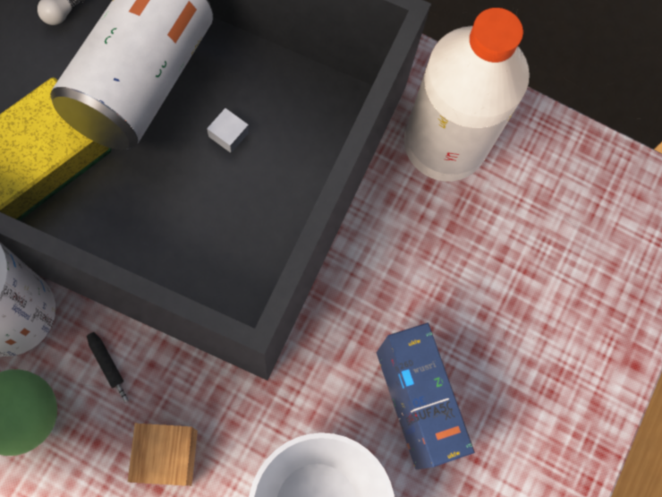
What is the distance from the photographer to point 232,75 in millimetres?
653

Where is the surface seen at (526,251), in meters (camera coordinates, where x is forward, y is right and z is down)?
(0.629, 0.151, 0.002)

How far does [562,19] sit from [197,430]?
0.63 m

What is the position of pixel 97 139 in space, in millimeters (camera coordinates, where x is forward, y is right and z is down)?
(580, -166, -78)

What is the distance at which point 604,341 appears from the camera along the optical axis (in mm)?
612

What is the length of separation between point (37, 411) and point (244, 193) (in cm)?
21.5

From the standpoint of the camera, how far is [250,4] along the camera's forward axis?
0.62 meters

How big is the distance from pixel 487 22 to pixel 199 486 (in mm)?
362

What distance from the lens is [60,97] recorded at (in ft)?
1.78

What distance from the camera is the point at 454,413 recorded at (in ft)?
1.70

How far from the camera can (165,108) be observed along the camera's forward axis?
0.64 m

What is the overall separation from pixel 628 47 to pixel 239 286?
56.6 centimetres

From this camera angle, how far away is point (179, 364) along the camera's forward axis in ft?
1.93

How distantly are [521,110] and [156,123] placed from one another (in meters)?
0.29

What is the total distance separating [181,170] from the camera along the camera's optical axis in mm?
628

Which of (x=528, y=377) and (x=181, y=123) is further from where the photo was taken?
(x=181, y=123)

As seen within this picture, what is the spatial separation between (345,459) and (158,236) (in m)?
0.22

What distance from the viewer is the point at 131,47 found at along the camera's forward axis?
0.55m

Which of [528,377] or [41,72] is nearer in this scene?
[528,377]

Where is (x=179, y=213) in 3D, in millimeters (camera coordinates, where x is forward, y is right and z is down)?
(618, -115, -26)
